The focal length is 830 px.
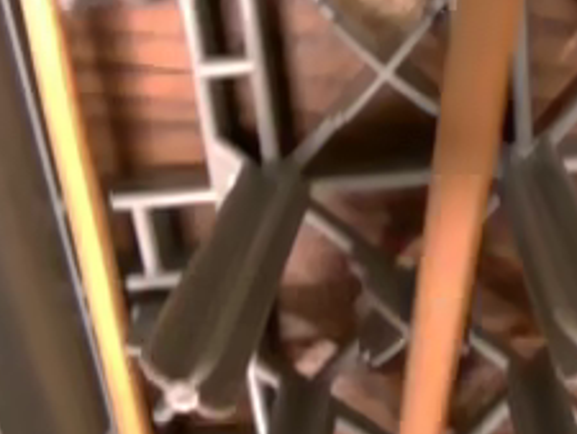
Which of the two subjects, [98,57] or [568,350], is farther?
[98,57]

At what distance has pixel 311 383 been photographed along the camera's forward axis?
0.640ft

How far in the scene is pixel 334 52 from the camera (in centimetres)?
17.1

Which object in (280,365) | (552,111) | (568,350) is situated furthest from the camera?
(280,365)

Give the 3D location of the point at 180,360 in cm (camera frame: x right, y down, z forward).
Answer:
(-1.3, 1.8, 10.5)

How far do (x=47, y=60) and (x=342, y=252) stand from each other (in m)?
0.07

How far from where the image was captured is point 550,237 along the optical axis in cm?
12.3

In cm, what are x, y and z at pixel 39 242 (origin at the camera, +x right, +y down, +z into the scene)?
(-4.8, 0.5, 17.7)

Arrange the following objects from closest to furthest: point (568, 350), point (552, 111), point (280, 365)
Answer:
1. point (568, 350)
2. point (552, 111)
3. point (280, 365)

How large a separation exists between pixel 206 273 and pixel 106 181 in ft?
0.25

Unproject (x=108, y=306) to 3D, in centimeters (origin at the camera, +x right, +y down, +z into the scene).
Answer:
(-3.6, 1.9, 18.3)

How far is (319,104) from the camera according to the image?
176mm

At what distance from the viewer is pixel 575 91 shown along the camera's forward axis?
0.17 meters

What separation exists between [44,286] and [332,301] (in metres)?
0.06

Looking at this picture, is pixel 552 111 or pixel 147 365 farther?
pixel 552 111

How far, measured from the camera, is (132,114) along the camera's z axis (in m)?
0.19

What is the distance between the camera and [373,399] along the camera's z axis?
20.1 cm

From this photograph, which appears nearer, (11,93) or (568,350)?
(568,350)

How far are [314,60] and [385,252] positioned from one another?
44 millimetres

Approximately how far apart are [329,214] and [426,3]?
1.90 inches

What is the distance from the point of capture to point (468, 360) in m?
0.20

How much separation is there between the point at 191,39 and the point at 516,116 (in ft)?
0.22

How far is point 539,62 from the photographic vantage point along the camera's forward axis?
0.17m
